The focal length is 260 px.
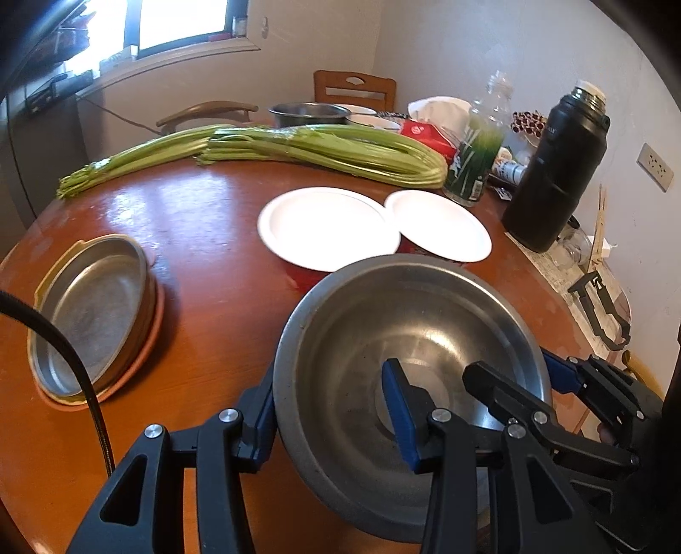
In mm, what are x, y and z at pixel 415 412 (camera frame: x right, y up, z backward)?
(26, -39, -80)

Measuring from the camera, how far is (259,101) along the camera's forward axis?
0.966 metres

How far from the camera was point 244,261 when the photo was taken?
231 millimetres

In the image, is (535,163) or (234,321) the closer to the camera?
(234,321)

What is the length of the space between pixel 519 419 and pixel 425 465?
53mm

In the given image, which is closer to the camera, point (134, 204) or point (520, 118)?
point (134, 204)

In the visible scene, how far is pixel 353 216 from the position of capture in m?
0.212

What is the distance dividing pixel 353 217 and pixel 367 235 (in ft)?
0.090

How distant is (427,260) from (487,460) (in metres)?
0.110

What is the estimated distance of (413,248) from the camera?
0.208 metres

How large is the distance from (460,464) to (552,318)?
0.300 meters

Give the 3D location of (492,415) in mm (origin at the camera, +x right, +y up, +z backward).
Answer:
(71, -54, -96)

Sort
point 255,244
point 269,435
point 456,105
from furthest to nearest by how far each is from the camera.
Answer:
1. point 456,105
2. point 255,244
3. point 269,435

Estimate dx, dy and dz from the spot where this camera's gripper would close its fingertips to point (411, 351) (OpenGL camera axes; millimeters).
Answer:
(45, 2, -22)

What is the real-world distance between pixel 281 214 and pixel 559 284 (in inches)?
15.32

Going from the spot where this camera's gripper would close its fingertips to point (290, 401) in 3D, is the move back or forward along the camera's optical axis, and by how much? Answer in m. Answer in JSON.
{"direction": "back", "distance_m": 0.041}

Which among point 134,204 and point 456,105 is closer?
point 134,204

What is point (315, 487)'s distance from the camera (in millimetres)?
70

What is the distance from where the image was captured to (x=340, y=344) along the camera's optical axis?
134 millimetres

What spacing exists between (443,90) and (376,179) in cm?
84.1

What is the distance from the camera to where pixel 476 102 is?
0.249m

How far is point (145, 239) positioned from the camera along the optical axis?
23.4 centimetres

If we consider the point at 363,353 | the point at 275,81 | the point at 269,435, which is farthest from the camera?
the point at 275,81

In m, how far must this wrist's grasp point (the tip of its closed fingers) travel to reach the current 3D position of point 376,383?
0.027

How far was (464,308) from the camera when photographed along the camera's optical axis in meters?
0.149

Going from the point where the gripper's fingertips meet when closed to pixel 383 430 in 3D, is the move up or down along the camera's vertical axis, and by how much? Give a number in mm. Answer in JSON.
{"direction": "down", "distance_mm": 35}

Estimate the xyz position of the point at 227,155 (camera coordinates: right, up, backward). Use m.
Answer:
(-0.183, 0.234, -0.359)
